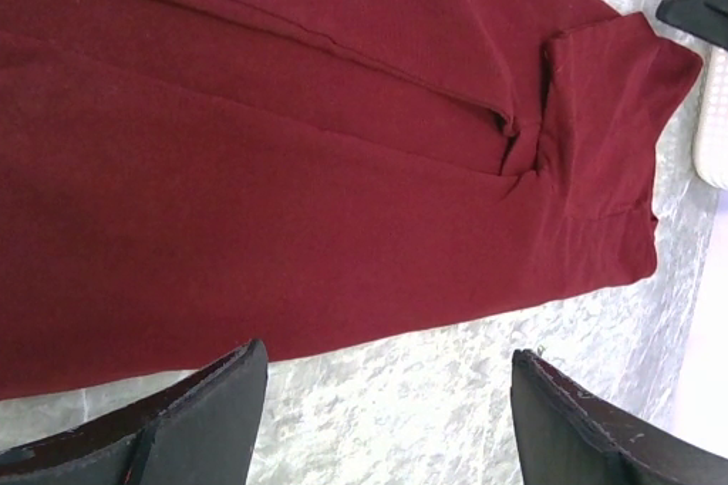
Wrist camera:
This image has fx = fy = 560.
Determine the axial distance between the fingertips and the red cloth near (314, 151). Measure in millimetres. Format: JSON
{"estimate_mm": 135}
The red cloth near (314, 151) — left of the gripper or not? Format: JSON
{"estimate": true}
